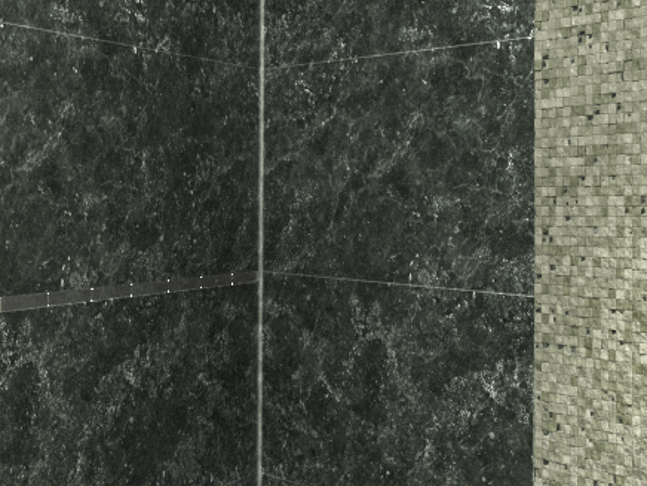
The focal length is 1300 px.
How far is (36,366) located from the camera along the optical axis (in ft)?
9.00

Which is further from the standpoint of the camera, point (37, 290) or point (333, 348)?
point (333, 348)

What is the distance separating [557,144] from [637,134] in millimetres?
215

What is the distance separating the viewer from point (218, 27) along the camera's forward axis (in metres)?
3.34

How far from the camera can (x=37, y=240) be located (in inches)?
108

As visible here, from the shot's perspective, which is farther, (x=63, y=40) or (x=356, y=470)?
(x=356, y=470)

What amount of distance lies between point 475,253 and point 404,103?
43 cm

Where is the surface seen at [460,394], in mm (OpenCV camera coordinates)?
(311, 341, 2921)

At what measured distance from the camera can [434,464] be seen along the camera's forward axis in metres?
3.00

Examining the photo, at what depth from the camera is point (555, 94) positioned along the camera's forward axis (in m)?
2.67

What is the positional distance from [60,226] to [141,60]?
0.48 metres

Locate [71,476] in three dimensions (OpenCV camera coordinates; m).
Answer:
(-0.54, 0.50, 2.86)

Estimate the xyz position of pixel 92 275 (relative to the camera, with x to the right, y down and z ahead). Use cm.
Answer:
(-51, 7, 290)

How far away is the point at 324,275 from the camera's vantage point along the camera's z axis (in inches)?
131

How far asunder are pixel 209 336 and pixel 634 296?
123cm

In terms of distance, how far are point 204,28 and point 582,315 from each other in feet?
4.15

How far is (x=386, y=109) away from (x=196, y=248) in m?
0.60

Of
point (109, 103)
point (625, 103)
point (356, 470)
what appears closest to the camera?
point (625, 103)

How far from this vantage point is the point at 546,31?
2.68 meters

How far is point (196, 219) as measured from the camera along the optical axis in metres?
3.27

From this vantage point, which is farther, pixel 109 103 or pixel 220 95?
pixel 220 95

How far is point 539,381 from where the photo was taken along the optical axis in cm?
272

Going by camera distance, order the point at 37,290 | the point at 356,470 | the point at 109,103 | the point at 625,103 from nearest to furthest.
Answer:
the point at 625,103
the point at 37,290
the point at 109,103
the point at 356,470
